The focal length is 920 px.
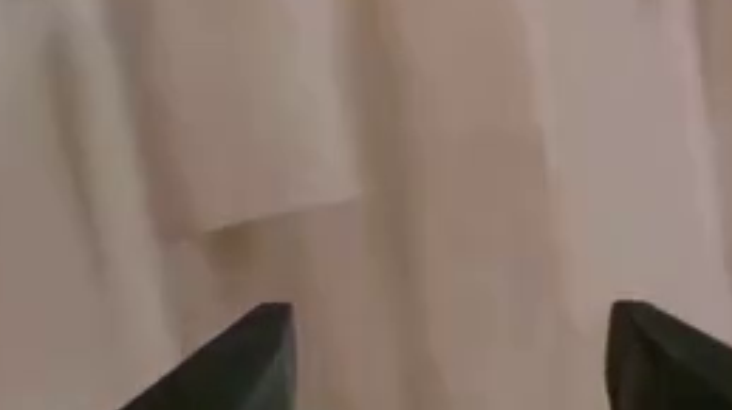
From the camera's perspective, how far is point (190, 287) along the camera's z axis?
185 mm

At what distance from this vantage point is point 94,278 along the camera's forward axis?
17.9cm

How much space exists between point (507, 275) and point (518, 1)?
0.200 feet

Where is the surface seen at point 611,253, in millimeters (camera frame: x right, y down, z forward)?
(57, 11, 213)

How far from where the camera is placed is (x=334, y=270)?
0.634ft

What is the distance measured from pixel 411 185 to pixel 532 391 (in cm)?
5.6

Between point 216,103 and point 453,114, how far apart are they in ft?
0.168

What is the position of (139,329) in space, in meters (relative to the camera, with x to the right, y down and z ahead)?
(-0.045, 0.024, 0.182)

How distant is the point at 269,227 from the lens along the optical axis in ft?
0.619

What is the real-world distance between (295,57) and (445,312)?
0.209 ft

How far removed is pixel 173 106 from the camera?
0.181 m

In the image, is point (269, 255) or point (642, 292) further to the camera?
point (642, 292)

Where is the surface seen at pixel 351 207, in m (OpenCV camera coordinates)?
(-0.003, 0.000, 0.193)

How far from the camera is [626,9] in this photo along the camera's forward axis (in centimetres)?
20.9

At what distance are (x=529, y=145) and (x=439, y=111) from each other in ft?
0.075

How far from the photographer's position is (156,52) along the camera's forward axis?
0.589 ft

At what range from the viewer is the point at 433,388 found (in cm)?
20.2

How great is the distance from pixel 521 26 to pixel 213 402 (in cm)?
14.4

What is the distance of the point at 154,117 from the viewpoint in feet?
0.592

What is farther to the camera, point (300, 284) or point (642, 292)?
point (642, 292)
